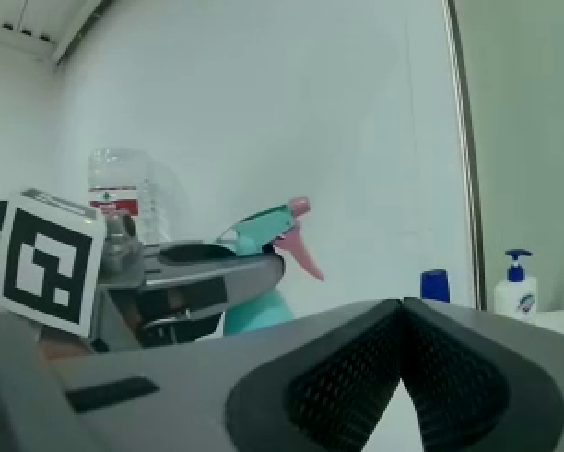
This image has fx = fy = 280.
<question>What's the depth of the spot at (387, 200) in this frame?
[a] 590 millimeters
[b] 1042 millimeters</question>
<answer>a</answer>
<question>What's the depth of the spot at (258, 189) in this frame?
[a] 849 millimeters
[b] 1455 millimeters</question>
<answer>a</answer>
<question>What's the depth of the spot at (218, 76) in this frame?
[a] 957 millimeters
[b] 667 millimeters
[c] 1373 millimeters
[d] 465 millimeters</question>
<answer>a</answer>
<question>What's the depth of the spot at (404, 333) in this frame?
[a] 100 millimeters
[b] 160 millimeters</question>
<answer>a</answer>
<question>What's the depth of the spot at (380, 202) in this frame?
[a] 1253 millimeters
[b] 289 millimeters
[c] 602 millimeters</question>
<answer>c</answer>
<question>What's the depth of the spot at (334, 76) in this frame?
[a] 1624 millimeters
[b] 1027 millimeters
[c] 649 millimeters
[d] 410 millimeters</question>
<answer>c</answer>
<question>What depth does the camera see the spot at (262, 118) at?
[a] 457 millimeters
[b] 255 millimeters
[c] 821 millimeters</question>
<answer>c</answer>
